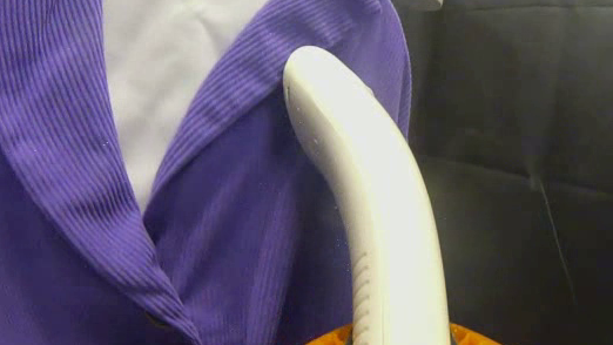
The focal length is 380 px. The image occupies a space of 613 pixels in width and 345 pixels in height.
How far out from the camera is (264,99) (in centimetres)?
20.4

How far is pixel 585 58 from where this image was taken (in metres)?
0.511

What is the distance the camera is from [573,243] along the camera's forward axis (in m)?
0.457

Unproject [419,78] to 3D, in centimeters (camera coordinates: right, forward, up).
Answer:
(25.6, 84.0, 25.3)

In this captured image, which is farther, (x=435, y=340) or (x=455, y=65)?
(x=455, y=65)

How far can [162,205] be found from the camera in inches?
7.43

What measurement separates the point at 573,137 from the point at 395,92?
42.8 cm

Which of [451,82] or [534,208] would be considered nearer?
[534,208]

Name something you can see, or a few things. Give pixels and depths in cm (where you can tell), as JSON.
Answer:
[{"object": "steamer handle", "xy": [390, 310], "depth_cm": 10.6}, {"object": "white panel", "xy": [179, 15], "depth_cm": 19.6}, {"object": "purple ribbed jacket", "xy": [26, 216]}]

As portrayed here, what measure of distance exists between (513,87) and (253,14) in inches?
23.28

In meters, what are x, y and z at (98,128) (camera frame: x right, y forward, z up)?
(-0.104, 0.169, 0.023)

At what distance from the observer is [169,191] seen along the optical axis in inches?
7.47

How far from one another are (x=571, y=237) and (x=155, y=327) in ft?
1.795

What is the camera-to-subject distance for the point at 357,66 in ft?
0.768

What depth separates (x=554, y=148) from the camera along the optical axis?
0.524 metres

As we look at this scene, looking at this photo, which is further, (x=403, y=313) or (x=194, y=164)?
(x=194, y=164)

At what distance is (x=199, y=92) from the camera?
7.47 inches

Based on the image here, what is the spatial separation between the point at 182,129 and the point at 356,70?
0.380ft
